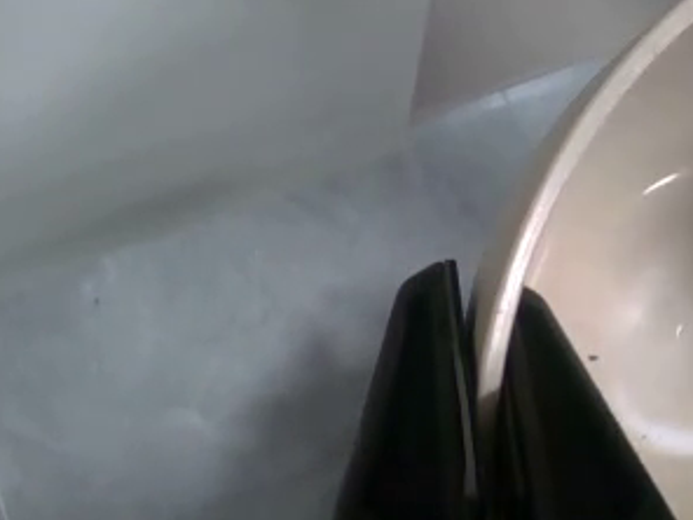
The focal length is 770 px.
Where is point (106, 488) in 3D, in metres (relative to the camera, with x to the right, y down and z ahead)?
(-0.215, 0.206, 0.690)

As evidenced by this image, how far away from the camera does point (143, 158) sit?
0.444 m

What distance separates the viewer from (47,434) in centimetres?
69.4

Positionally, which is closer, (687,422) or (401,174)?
(687,422)

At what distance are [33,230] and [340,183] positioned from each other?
0.303 metres

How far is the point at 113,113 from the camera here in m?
0.373

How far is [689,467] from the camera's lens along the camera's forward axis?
172 mm

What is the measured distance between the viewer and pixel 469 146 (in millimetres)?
729

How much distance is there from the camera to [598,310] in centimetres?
16.6

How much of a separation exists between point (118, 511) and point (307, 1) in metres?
0.523

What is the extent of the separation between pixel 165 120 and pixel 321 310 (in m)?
0.335

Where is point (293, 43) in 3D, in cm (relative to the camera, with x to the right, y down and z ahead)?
(-2.4, -9.9, 36.7)

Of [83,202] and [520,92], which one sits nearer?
[83,202]

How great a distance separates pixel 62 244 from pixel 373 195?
0.933 ft

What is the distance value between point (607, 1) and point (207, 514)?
0.558 meters

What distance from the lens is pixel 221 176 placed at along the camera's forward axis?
531mm

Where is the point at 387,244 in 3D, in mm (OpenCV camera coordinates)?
(38, -13, 717)

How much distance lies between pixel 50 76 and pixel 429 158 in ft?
1.485

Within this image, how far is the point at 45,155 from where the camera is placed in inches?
15.43

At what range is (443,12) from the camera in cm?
61.5

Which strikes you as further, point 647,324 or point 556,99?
point 556,99

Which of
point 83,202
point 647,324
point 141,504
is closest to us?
point 647,324

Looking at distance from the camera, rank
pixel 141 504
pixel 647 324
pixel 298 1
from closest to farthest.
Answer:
pixel 647 324 → pixel 298 1 → pixel 141 504
